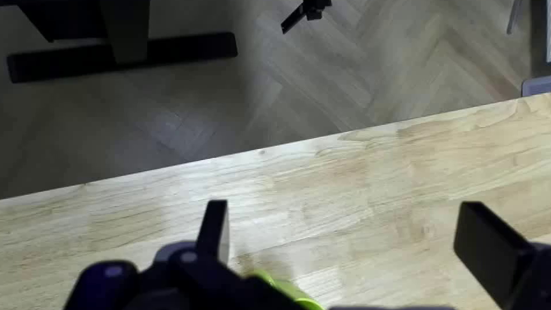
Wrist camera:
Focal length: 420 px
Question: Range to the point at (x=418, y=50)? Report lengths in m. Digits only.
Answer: 1.547

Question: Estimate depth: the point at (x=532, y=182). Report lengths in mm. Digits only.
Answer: 733

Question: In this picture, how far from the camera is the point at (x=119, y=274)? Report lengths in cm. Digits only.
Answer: 10.4

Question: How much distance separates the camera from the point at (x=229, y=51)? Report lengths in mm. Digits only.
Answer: 1295

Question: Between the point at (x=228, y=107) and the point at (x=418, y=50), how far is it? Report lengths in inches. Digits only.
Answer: 28.9

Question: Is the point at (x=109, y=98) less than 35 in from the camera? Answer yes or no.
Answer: no

